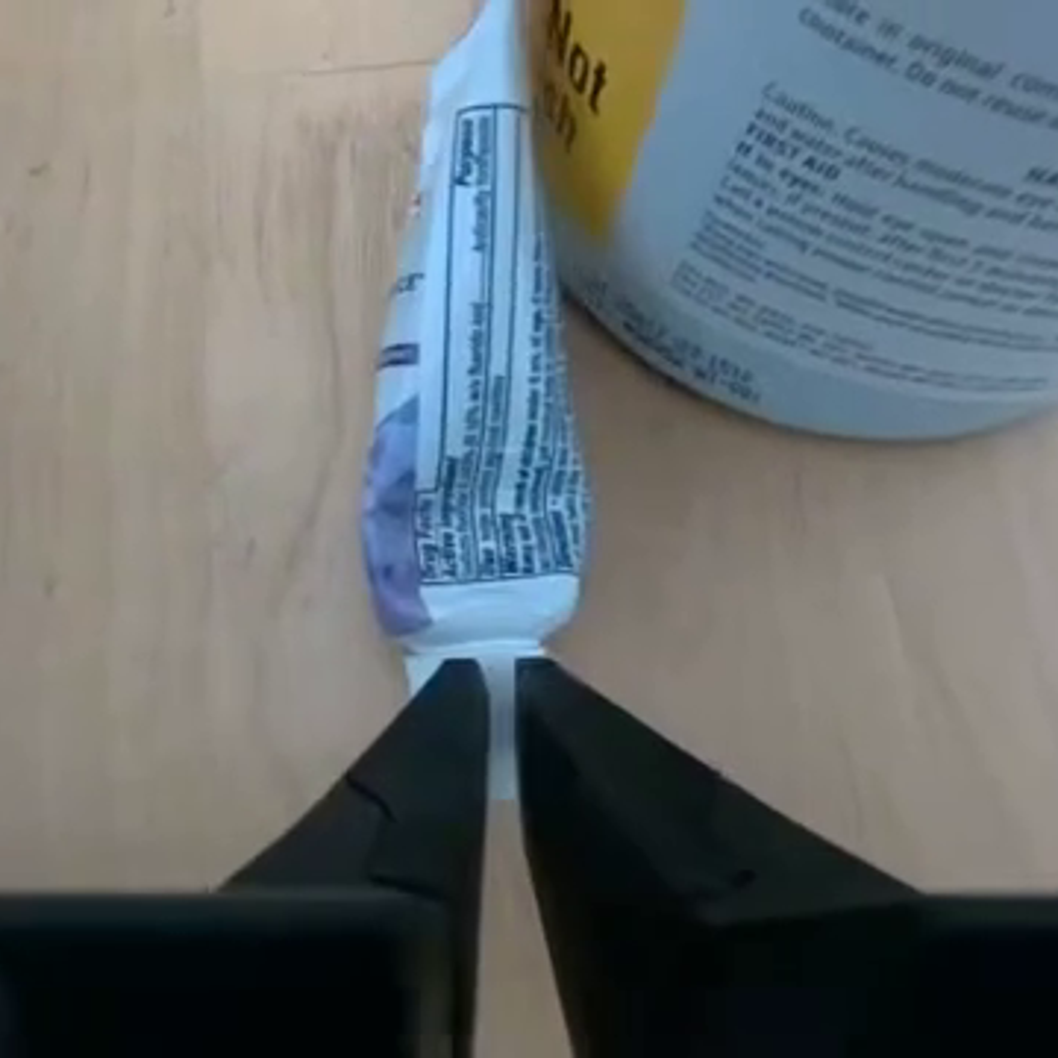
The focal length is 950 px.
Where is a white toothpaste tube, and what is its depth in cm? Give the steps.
Pixel: (477, 504)
Opposite edges: (376, 387), (569, 405)
Size in pixels = √((569 - 376)² + (405 - 387)²) = 194 px
True size ≈ 2.3 cm
Depth = focal length · true size / size in pixels = 950 · 2.3 / 194 = 11.3 cm
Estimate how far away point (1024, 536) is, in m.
0.135
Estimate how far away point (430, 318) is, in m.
0.113
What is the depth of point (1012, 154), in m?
0.083
